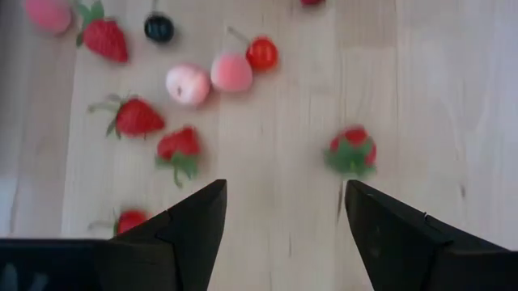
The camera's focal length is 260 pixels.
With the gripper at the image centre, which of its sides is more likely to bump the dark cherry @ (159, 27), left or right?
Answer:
left
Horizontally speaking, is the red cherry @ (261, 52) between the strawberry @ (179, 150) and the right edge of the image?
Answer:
yes
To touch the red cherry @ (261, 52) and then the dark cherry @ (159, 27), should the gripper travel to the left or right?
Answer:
left
